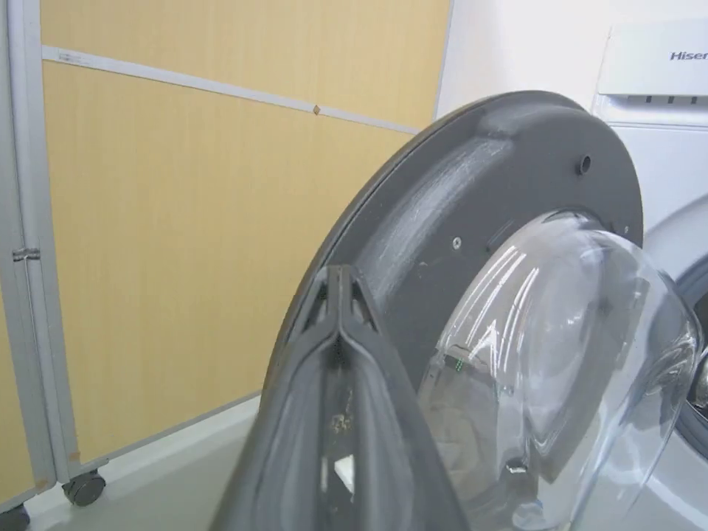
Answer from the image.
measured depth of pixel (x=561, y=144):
10 inches
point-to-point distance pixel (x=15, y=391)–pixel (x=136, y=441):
10 inches
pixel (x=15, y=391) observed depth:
20 inches
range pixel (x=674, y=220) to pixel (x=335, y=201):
27 inches
